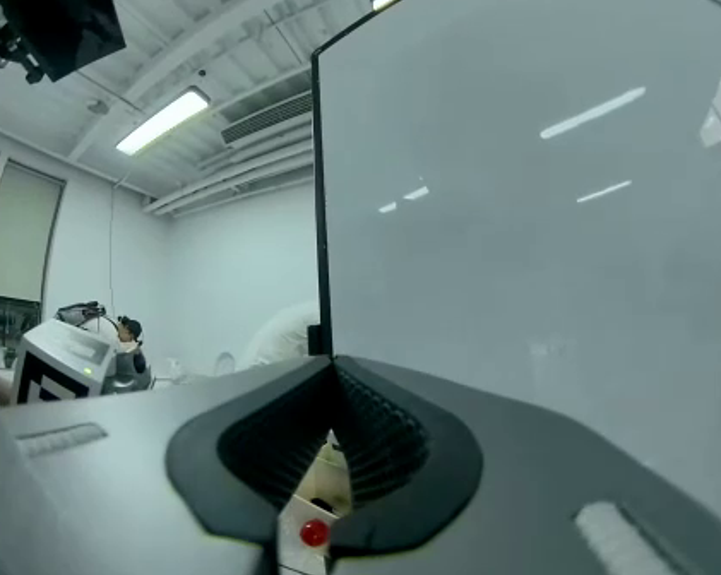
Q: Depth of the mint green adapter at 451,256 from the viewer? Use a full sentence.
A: There isn't a mint green adapter in this view.
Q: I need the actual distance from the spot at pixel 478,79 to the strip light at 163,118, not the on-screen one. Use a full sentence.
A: The strip light at 163,118 lies at a distance from the spot at pixel 478,79 of about 2.172 metres.
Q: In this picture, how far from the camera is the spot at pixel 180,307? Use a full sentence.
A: The spot at pixel 180,307 sits 2.987 metres from the camera.
